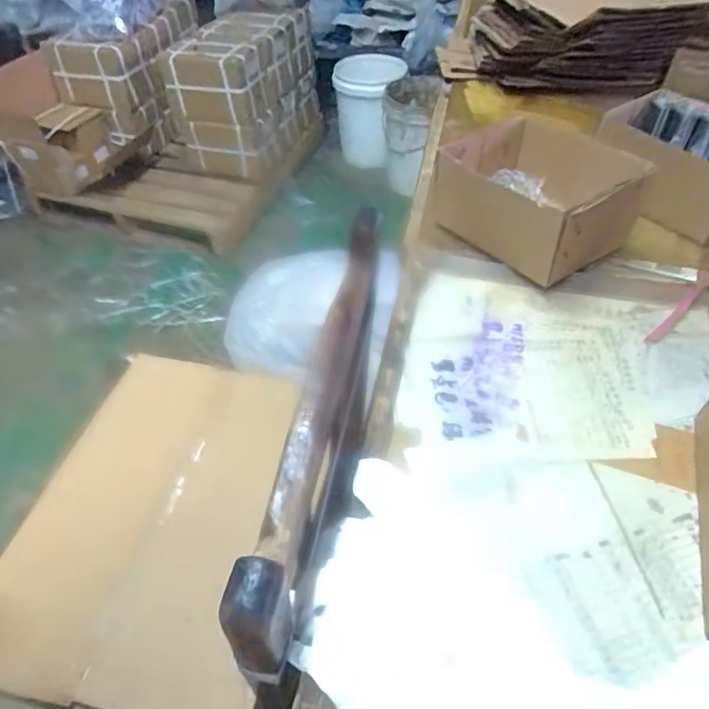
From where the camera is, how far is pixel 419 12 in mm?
2243

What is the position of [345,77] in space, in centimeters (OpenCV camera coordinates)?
(-3.7, -111.2, 214.1)

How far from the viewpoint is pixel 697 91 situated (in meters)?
0.72

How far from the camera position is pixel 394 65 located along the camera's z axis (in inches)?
90.54

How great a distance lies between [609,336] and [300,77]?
2139 mm

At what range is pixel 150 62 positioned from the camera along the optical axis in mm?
2121

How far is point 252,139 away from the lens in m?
2.05

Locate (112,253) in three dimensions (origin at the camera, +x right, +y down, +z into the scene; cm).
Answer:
(-94.1, -39.3, 207.0)

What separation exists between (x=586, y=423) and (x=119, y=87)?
230.4cm

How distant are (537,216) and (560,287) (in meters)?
0.09

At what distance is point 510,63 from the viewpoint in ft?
3.07

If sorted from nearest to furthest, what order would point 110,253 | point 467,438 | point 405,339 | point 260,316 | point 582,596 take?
point 582,596 → point 467,438 → point 405,339 → point 260,316 → point 110,253

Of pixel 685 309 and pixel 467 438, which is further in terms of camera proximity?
pixel 685 309

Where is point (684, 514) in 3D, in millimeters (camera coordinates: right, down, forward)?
(251, 122, 406)

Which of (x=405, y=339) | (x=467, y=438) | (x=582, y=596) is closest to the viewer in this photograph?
(x=582, y=596)

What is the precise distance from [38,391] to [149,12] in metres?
1.55

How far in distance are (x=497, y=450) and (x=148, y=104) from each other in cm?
227.8

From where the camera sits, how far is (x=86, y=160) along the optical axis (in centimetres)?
216.8

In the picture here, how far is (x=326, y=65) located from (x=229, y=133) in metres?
0.72

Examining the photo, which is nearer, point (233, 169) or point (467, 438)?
point (467, 438)

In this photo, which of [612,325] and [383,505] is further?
[612,325]

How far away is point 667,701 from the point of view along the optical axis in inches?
12.91

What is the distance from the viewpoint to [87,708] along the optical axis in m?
0.54
